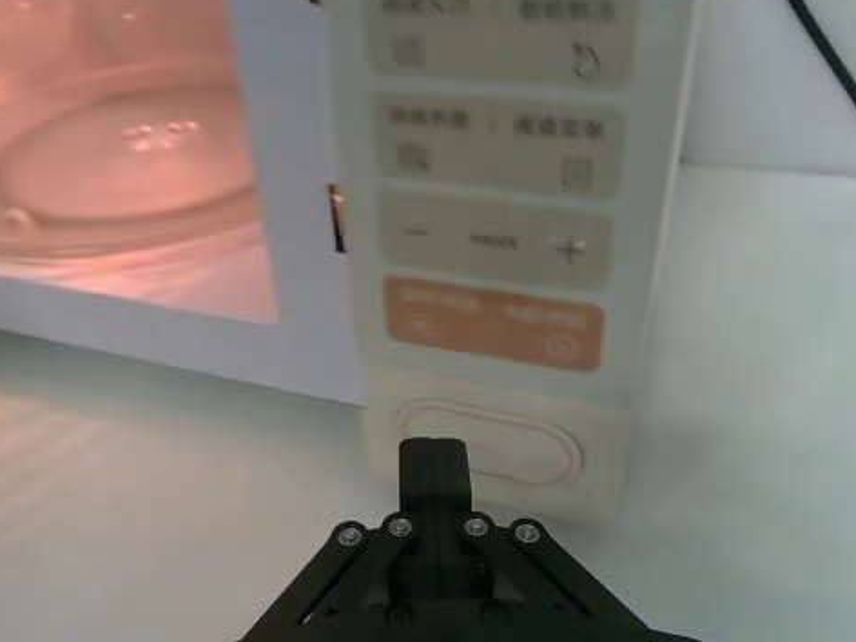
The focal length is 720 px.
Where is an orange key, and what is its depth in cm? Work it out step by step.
Pixel: (496, 323)
Opposite edges: (385, 308), (602, 340)
Apparent size = sqrt((602 - 385)^2 + (340 - 308)^2) = 219 px
Actual size: about 5.9 cm
Depth = focal length * actual size / apparent size = 720 * 5.9 / 219 = 19.4 cm
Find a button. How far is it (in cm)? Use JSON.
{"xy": [492, 443], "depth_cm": 21.4}
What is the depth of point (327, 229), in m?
0.19
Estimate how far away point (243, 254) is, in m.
0.30
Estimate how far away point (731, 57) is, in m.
0.42
